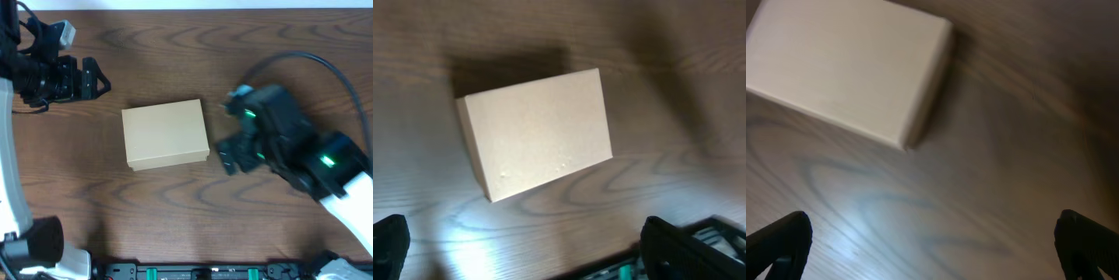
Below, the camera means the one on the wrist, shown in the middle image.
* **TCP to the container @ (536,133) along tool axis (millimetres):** 229
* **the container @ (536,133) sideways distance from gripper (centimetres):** right: 1.9
